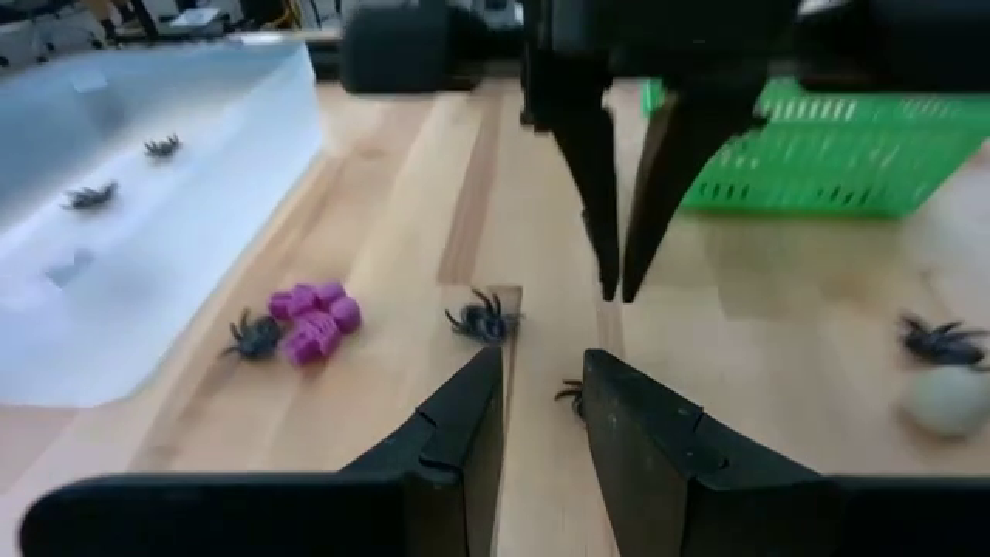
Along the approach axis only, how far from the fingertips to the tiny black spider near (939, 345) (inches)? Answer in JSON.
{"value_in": 2.8}

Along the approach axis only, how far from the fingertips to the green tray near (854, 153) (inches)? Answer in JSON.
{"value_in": 5.4}

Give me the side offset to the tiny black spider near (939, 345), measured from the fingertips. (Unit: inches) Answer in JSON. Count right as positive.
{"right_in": 6.1}

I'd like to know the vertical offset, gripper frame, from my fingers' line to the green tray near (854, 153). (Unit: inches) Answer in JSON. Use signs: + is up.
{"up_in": 1.3}

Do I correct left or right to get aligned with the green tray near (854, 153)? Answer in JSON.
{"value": "right"}

